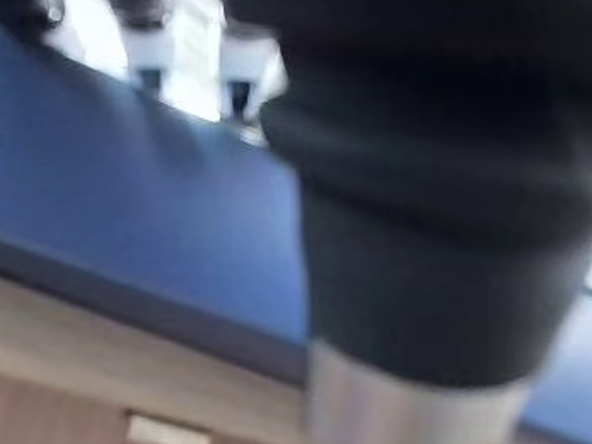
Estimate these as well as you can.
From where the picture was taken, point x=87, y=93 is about 9.1 centimeters away.
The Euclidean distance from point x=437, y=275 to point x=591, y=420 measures 10.8 centimeters.
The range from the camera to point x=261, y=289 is 9.4 centimeters.
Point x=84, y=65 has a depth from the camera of 9.4 centimeters.
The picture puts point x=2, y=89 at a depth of 8.3 centimeters.
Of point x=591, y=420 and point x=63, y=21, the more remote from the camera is point x=591, y=420.
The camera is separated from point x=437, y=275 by 5.6 centimeters.
